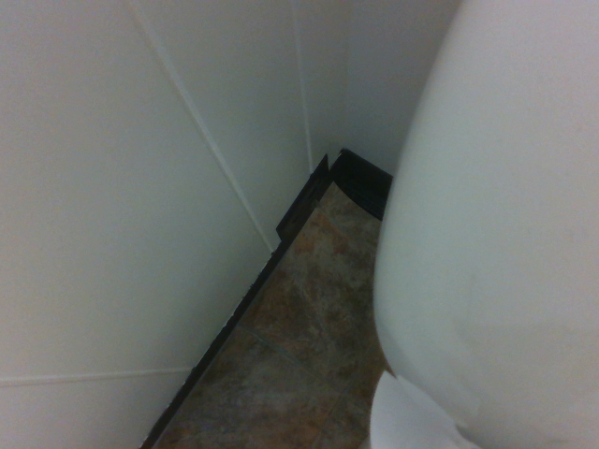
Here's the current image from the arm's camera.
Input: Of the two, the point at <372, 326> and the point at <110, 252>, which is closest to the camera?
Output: The point at <110, 252>
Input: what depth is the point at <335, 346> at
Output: 79.2 centimetres
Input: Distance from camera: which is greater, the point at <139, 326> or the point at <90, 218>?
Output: The point at <139, 326>
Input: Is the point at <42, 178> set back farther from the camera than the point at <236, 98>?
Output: No
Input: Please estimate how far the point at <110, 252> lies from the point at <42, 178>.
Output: 9.7 centimetres
